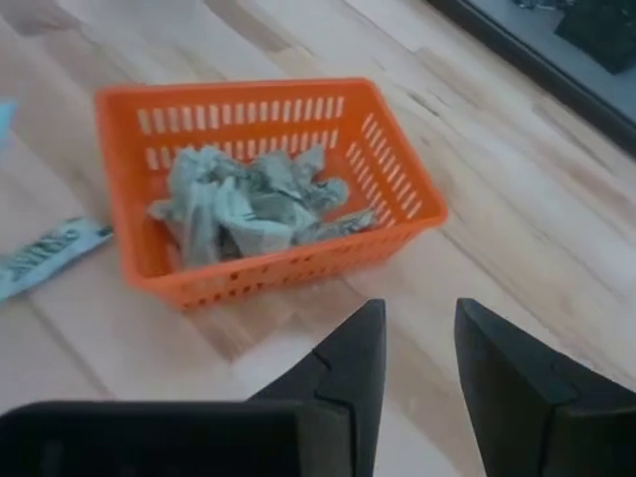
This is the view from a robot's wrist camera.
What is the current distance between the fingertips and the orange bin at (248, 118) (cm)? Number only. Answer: 19.1
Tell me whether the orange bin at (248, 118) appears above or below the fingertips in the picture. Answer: above
